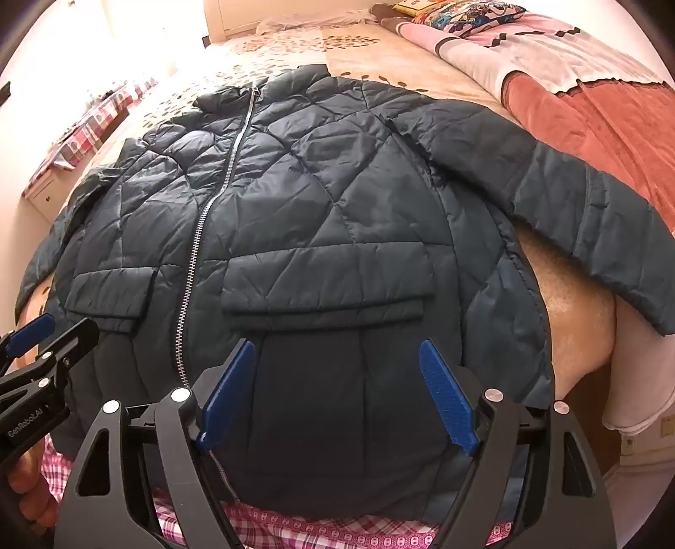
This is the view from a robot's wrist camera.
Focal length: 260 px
Estimate depth: the surface at x=499, y=240. Report lengths in cm.
approx. 17.3 cm
Estimate depth: the surface at x=320, y=137. Report lengths in cm.
approx. 23.2 cm
Estimate depth: the surface at x=241, y=203. Report lengths in cm.
approx. 18.0 cm
Estimate depth: the surface at x=211, y=385. Report lengths in cm.
approx. 7.9 cm
Estimate depth: the surface at x=406, y=379. Report lengths in cm.
approx. 13.2 cm
Estimate depth: the surface at x=438, y=222. Report lengths in cm.
approx. 18.2 cm
